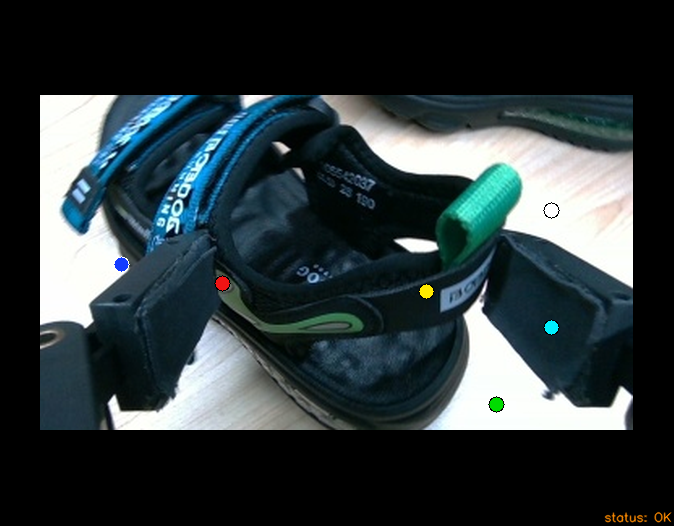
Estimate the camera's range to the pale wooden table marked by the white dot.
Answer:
Around 18.7 cm.
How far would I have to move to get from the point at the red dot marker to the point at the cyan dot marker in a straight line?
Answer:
Somewhere around 8.0 cm.
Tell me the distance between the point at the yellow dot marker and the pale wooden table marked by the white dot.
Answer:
I'd say 14.6 cm.
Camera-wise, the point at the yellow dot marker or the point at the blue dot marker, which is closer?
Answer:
That would be the point at the yellow dot marker.
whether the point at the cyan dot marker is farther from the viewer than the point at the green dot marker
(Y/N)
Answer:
N
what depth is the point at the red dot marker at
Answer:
That's 9.4 cm.
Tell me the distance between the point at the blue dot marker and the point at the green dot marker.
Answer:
It's about 17.6 cm.
